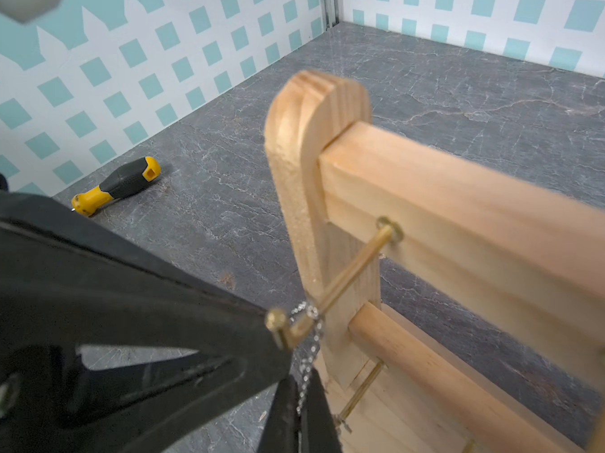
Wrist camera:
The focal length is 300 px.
The left-right offset of the yellow-and-black screwdriver seen at (131, 178) with respect to the end effector is 205mm to the left.
The forward offset of the yellow-and-black screwdriver seen at (131, 178) from the gripper's fingertips along the tool axis is 291mm.
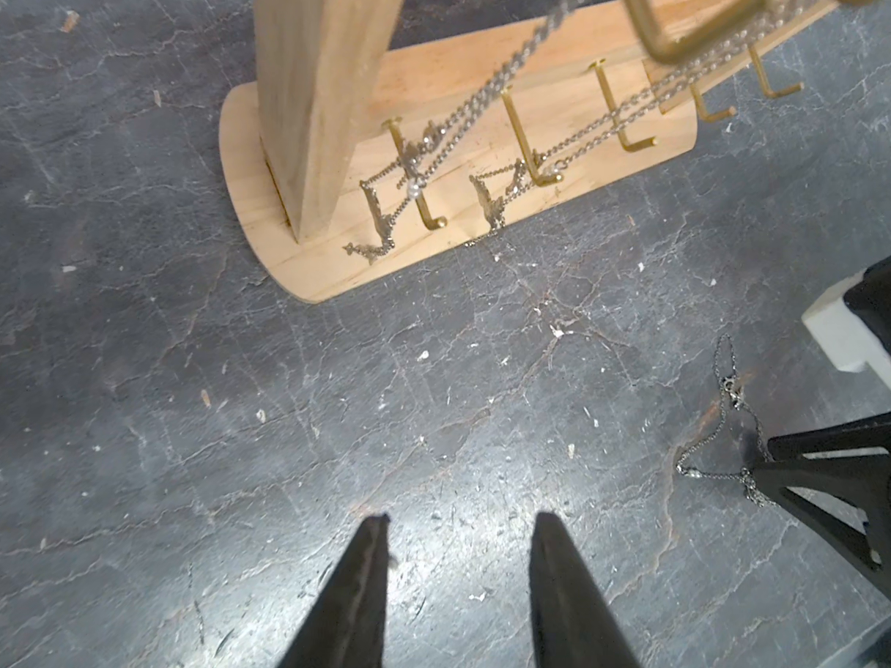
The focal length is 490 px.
The left-right offset of the hook seen at (634, 148) with respect to the end effector is 93mm to the right.
The forward offset of the hook seen at (634, 148) from the gripper's fingertips along the tool axis is 195mm.
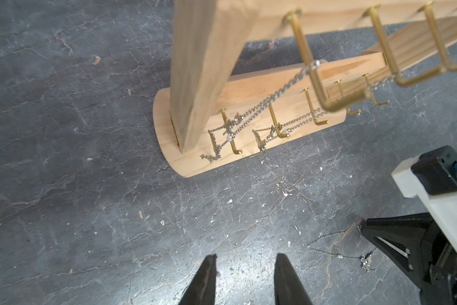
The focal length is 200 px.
The left-right offset of the hook seen at (324, 123) with respect to the end effector is 104mm to the right.
The forward offset of the hook seen at (324, 123) from the gripper's fingertips along the tool axis is 191mm.
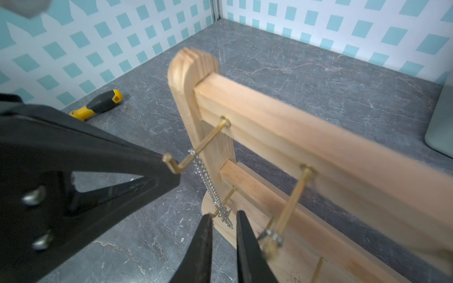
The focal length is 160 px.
The left-right offset of the yellow-and-black screwdriver seen at (107, 99) with respect to the end effector is 256mm to the left.
The forward offset of the yellow-and-black screwdriver seen at (107, 99) from the gripper's fingertips along the tool axis is 282mm.
